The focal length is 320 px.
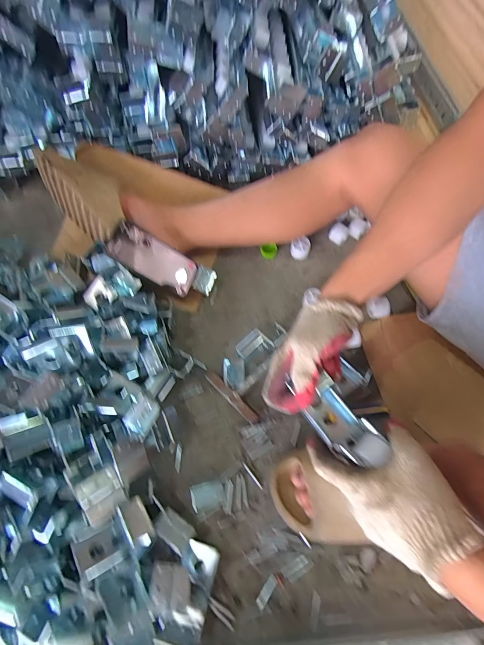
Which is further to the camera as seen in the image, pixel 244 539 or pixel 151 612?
pixel 244 539

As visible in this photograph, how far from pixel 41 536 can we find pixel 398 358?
53.2 cm

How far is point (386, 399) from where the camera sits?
487mm

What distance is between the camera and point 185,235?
569 millimetres

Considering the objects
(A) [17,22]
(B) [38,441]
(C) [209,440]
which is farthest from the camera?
(A) [17,22]

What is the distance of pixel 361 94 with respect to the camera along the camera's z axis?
21.99 inches

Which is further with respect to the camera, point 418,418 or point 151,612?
point 418,418

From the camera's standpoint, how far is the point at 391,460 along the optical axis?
0.996 feet

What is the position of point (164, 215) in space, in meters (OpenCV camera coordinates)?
(-0.135, -0.187, 0.564)

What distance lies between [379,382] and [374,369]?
2.3 cm

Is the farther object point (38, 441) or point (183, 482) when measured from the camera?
point (183, 482)

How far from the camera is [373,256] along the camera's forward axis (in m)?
0.342

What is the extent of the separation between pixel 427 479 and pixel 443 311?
0.856 feet

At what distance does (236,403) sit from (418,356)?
303 mm

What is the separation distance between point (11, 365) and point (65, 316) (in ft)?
0.299

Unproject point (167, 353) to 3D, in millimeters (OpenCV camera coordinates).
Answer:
(-113, 47, 490)

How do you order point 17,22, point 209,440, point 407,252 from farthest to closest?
point 17,22
point 209,440
point 407,252

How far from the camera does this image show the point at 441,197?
31.8 cm

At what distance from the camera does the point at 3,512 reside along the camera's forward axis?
1.231ft

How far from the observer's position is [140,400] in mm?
432

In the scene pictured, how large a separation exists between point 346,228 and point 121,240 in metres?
0.405

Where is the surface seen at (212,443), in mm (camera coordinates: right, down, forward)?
(-44, 183, 484)

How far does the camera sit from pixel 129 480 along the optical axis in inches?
15.67
